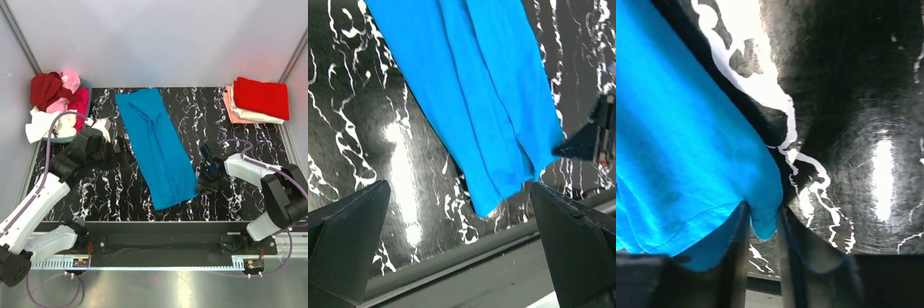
### Determine the axial distance between the fingertips and the blue t-shirt @ (629, 140).
1.0cm.

### For alignment with the blue t-shirt @ (629, 140), would you move the gripper left or right?
A) left
B) right
A) left

